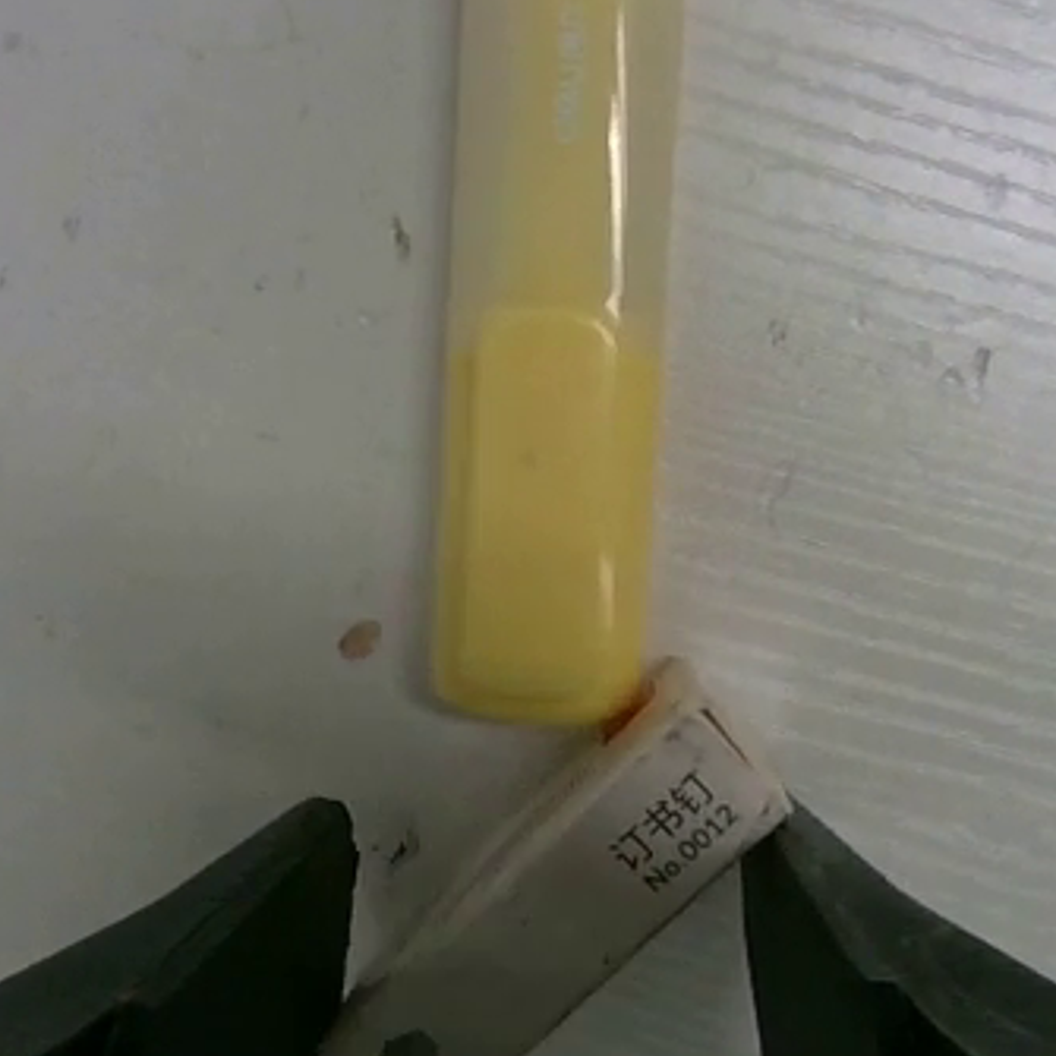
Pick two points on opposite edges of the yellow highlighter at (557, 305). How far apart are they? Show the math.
Real span ≈ 2.3 cm
Edge pixels: (453, 300), (663, 311)
Span in the image = √((663 − 453)² + (311 − 300)²) = 210 px
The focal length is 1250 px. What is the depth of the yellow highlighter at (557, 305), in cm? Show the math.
Depth = focal length × real span / span in the image = 1250 × 2.3 / 210 = 13.7 cm
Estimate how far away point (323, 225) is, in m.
0.142
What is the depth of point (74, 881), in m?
0.157
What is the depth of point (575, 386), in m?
0.129
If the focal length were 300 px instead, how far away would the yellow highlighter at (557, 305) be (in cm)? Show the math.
Depth = focal length × real span / span in the image = 300 × 2.3 / 210 = 3.3 cm
